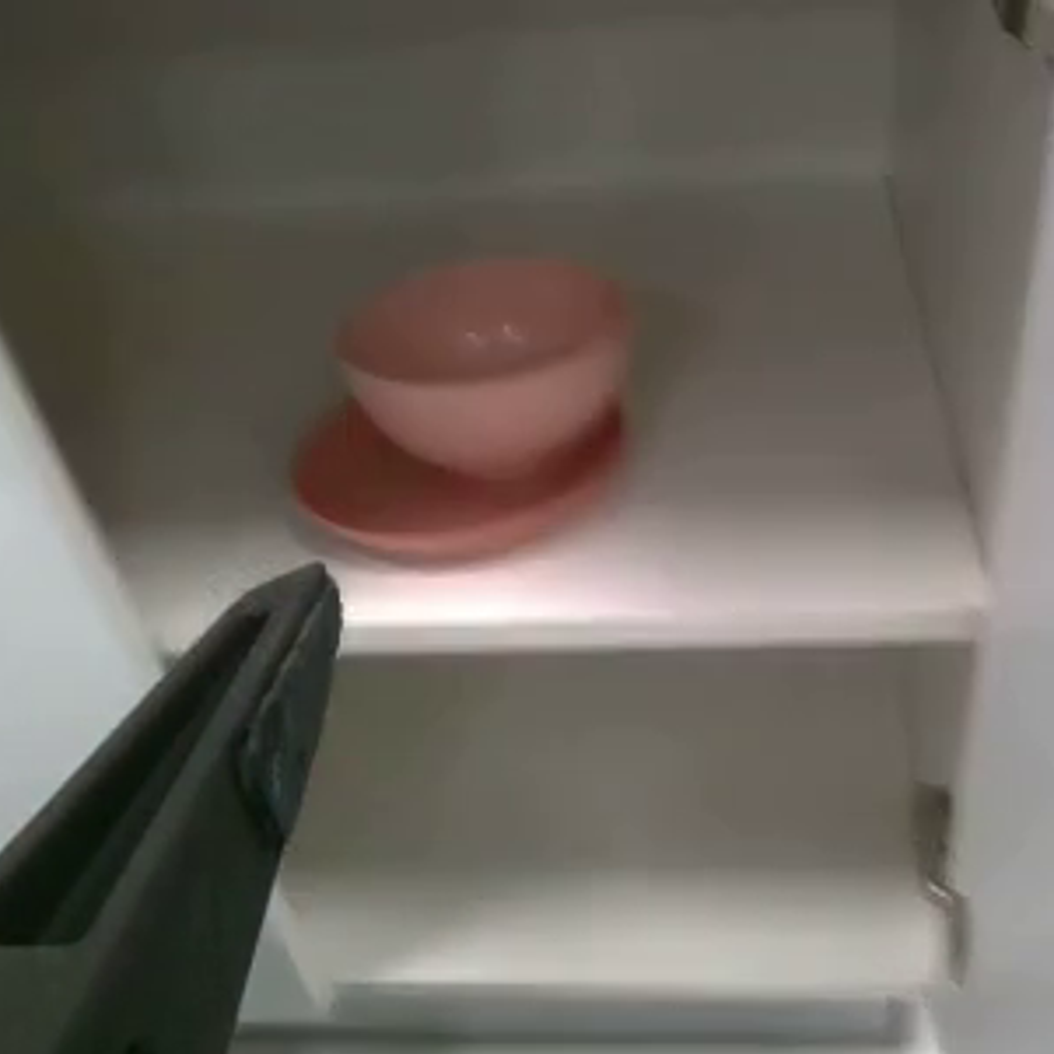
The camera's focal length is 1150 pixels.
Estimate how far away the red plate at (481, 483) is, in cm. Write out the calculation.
True size ≈ 15.3 cm
Opposite edges: (295, 483), (607, 483)
Size in the image = 607 − 295 = 312 px
Depth = focal length × true size ÷ size in the image = 1150 × 15.3 ÷ 312 = 56.4 cm
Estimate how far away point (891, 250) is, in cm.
69.2
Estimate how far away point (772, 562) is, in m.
0.506
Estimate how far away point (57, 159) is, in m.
0.827
